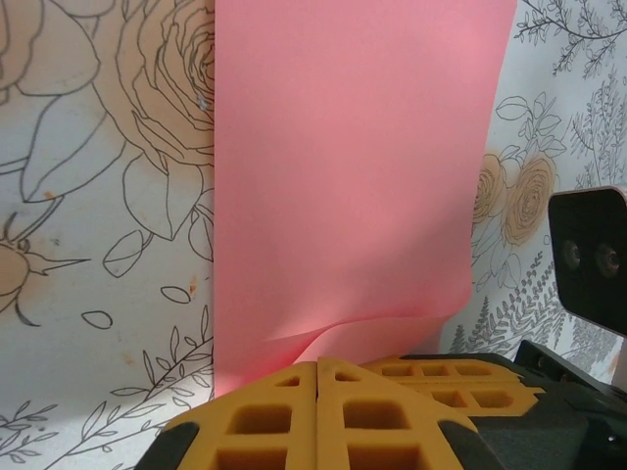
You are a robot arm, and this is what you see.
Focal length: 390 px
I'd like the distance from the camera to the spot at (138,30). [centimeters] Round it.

7 cm

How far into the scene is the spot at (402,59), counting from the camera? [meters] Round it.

0.10 m

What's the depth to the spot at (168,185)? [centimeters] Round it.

8 cm

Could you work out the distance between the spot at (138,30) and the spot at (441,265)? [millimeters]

116 mm

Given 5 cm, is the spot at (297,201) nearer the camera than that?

no

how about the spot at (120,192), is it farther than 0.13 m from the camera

no

